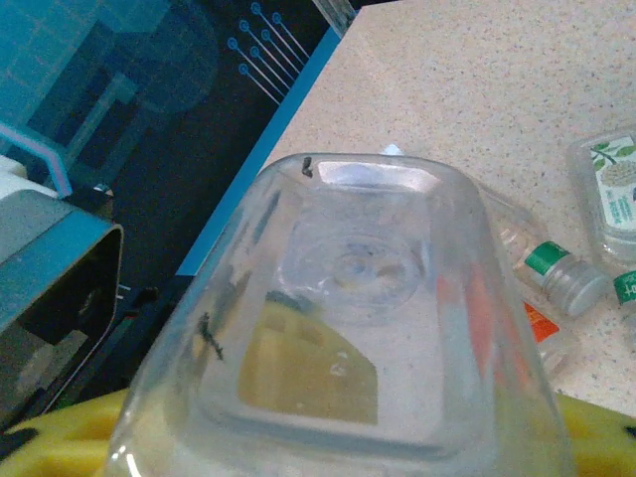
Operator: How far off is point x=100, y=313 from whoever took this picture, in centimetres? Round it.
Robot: 12 cm
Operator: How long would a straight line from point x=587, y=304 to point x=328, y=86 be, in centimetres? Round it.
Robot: 52 cm
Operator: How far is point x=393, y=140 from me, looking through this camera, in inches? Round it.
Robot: 20 in
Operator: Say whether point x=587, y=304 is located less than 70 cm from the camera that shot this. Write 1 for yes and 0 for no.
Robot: 1
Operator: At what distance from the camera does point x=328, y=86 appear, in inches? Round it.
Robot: 26 in
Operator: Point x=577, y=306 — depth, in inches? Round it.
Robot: 11 in
